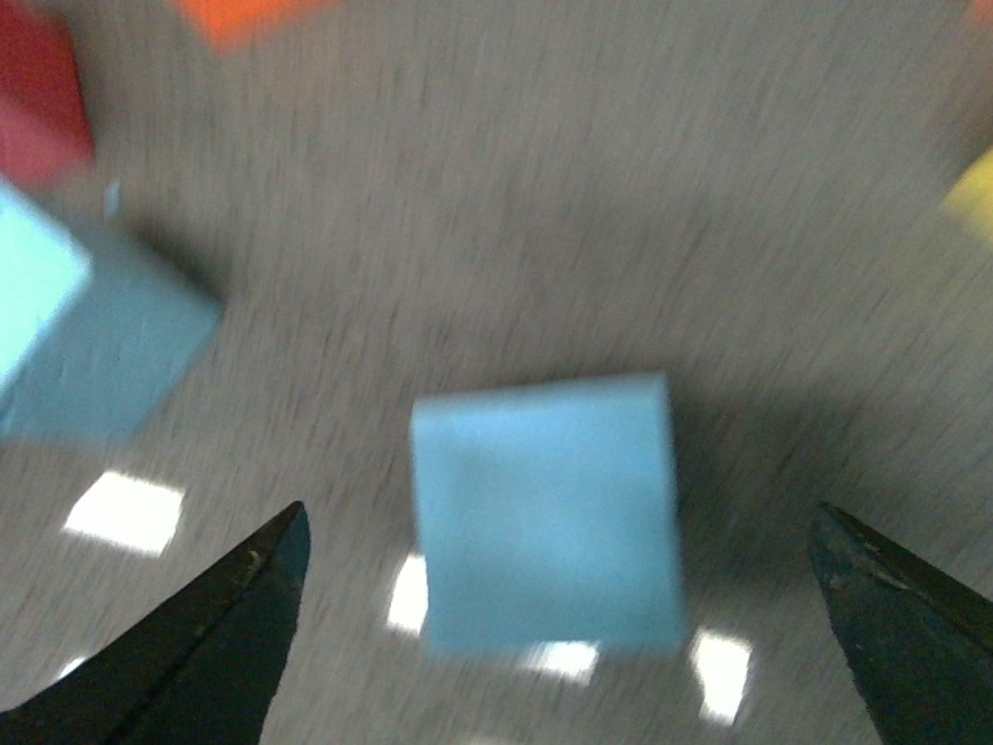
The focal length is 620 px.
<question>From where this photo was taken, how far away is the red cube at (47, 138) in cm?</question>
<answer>About 22.6 cm.</answer>
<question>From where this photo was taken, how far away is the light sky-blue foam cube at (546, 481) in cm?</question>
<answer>About 13.4 cm.</answer>
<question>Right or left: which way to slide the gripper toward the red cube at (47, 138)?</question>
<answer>Left.</answer>
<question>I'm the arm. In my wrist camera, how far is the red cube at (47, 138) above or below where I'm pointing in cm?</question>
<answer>Up: 3.4 cm.</answer>
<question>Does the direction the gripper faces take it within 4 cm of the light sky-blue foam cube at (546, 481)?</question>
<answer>Yes.</answer>
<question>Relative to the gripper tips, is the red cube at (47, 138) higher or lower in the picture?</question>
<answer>Higher.</answer>
